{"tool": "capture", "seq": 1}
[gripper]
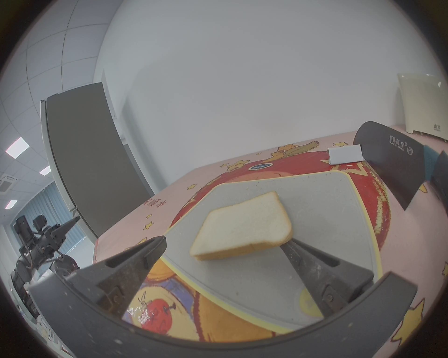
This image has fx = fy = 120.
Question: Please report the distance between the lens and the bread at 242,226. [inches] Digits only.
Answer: 4.7

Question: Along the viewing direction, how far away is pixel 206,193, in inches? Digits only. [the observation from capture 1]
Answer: 10.9

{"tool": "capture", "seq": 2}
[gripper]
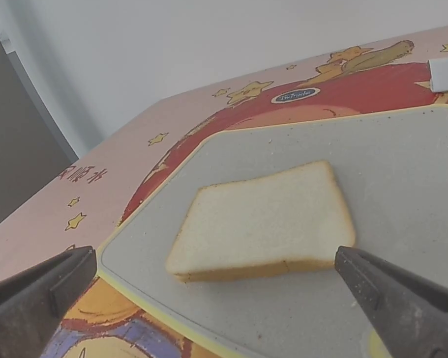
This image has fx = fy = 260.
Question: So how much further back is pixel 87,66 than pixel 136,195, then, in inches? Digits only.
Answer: 16.4

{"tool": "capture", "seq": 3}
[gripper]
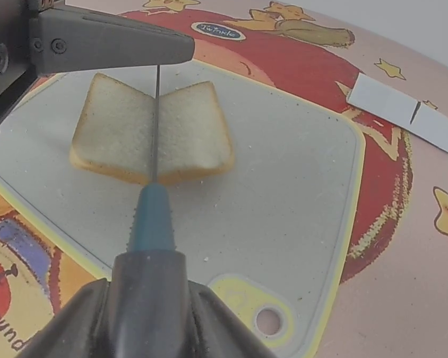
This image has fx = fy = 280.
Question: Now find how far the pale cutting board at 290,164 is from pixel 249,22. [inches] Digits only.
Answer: 8.9

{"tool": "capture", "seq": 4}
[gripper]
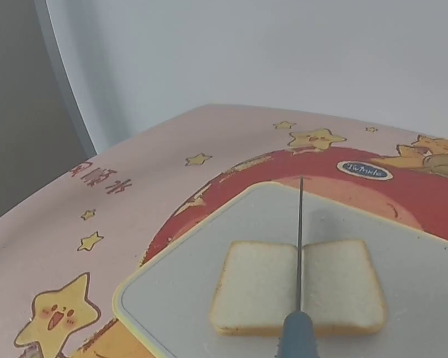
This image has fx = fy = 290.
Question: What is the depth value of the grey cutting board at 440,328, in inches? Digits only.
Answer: 5.9

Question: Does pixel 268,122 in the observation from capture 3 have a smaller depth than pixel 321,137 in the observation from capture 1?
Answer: Yep

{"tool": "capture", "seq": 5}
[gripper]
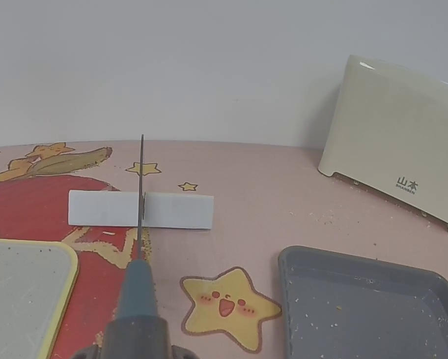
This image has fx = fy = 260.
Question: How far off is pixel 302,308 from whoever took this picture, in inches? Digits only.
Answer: 5.5

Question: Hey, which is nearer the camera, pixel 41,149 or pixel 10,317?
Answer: pixel 10,317

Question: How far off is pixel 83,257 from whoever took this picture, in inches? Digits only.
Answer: 5.7

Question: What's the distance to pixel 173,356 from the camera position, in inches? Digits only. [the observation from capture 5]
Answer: 2.8

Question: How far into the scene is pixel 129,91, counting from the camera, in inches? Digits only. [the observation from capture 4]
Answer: 32.1

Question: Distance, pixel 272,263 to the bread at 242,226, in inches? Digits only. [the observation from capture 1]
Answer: 1.9

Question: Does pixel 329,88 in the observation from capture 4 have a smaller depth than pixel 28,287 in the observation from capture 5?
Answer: Nope

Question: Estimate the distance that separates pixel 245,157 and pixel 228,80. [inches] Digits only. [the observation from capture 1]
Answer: 11.3

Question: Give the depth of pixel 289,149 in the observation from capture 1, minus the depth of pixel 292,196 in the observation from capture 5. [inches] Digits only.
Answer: 1.8

